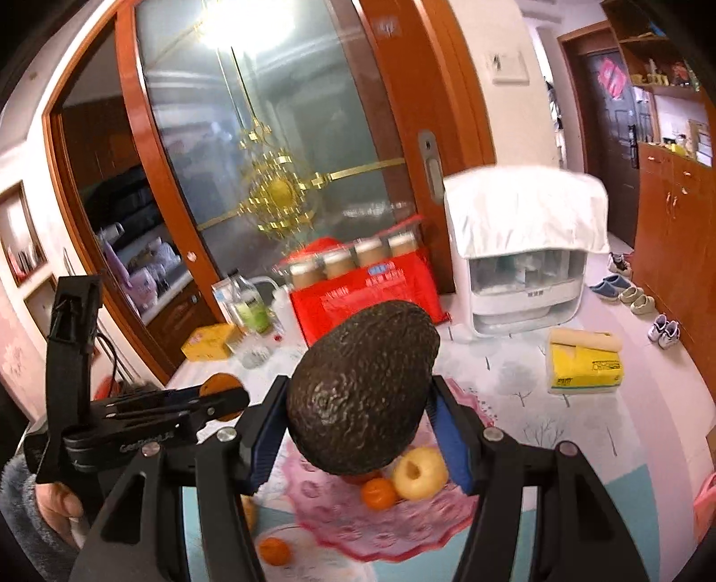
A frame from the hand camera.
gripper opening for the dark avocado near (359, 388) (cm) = 5.2
